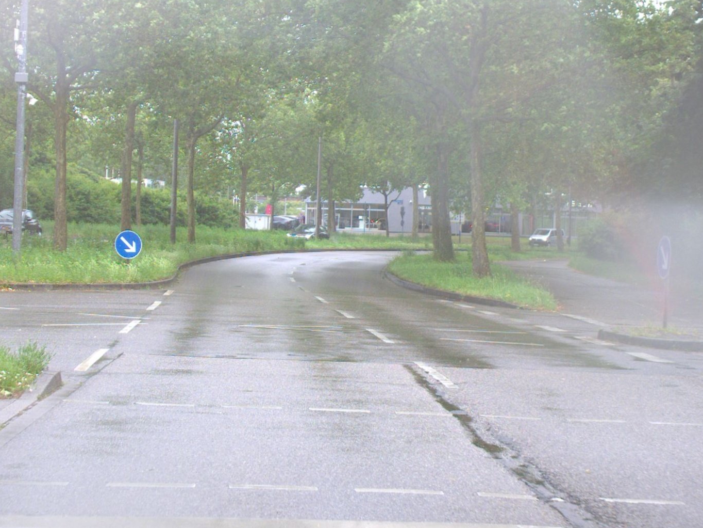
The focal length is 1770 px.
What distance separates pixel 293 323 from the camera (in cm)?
2550

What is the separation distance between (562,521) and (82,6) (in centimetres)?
3494

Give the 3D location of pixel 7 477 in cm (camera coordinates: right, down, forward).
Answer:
(-201, 124, 1033)

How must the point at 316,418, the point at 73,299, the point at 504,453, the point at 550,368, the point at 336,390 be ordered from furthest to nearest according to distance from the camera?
the point at 73,299 → the point at 550,368 → the point at 336,390 → the point at 316,418 → the point at 504,453

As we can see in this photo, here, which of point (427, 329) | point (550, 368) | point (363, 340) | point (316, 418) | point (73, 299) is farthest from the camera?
point (73, 299)

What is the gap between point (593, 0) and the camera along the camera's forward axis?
4475 centimetres

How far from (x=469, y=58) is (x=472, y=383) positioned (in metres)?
33.6

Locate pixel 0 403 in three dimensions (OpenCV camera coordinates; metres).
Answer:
(-2.78, 1.10, 13.97)

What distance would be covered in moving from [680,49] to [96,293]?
1767 cm

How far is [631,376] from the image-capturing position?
1955cm

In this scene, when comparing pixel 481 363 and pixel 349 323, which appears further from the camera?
pixel 349 323

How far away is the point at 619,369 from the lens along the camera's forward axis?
1997 centimetres

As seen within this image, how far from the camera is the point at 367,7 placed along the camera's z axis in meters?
47.2

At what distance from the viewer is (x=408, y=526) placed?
358 inches

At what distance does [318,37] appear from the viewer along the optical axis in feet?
156

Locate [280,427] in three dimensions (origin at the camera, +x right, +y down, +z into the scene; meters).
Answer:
(-0.53, 1.20, 13.12)

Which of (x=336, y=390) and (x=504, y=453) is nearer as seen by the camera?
(x=504, y=453)

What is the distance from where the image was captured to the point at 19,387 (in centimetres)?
1426

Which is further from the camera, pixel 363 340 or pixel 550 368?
pixel 363 340

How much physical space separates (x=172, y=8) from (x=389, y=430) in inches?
1375

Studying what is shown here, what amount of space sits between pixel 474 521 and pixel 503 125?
4324cm

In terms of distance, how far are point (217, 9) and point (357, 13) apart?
4.35m

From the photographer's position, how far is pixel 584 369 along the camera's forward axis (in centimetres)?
1985
